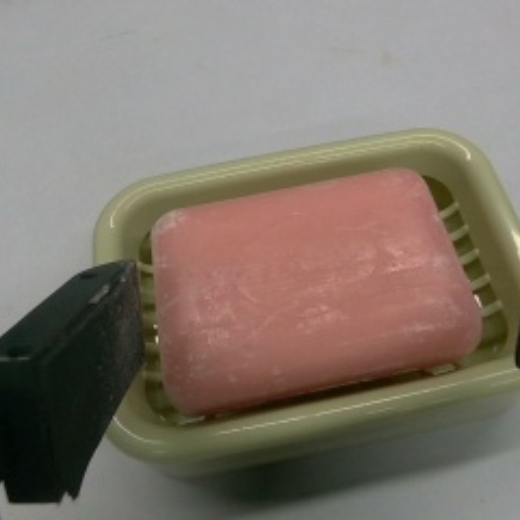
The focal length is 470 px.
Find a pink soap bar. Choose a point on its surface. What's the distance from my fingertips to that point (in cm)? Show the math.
Where the fingertips would meet: pixel (324, 291), depth ≈ 11.4 cm
Pink soap bar: pixel (313, 295), depth ≈ 11.2 cm
Ahead = object depth − fingertip depth = 11.2 − 11.4 = -0.2 cm
Right of the fingertips ≈ -0.3 cm
Down from the fingertips ≈ 0.1 cm
Distance = √(ahead² + right² + down²) = √((-0.2)² + (-0.3)² + 0.1²) = 0.4 cm
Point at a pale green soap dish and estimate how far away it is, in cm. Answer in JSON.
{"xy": [445, 395], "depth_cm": 11.2}
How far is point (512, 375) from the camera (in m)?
0.113
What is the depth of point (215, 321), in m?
0.110
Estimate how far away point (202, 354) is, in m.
0.108
